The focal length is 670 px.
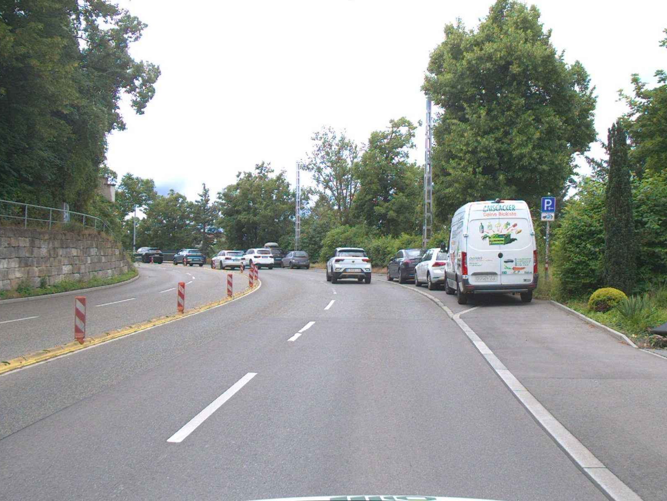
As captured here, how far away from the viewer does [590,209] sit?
16.3m

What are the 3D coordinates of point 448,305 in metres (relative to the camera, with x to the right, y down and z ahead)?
(3.07, 1.41, 17.92)

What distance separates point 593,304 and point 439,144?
2270cm

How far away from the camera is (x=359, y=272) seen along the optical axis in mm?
29349

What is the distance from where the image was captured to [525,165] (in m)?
32.4

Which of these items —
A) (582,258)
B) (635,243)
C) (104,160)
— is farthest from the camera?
(104,160)

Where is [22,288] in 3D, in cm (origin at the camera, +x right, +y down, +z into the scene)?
(-971, 112, 2124)

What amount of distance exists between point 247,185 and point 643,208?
177 feet

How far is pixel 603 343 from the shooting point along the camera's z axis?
10.7 m

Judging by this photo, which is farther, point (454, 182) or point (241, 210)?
point (241, 210)

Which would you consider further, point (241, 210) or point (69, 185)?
point (241, 210)

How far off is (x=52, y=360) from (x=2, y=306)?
11.6 metres

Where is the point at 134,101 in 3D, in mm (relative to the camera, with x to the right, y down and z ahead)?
(-9211, -6544, 31268)

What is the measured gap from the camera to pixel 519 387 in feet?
25.0

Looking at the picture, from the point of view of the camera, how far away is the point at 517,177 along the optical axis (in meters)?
33.0

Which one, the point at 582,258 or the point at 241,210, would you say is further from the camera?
the point at 241,210

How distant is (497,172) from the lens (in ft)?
110

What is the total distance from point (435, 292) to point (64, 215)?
17.8 meters

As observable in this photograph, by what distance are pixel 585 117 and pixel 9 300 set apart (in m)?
28.4

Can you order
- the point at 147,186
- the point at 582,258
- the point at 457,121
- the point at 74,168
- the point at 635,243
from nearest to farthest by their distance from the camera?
the point at 635,243
the point at 582,258
the point at 74,168
the point at 457,121
the point at 147,186

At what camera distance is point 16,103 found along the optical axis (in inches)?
862

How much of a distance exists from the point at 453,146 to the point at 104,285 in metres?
17.7

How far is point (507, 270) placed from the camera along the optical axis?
55.9 ft
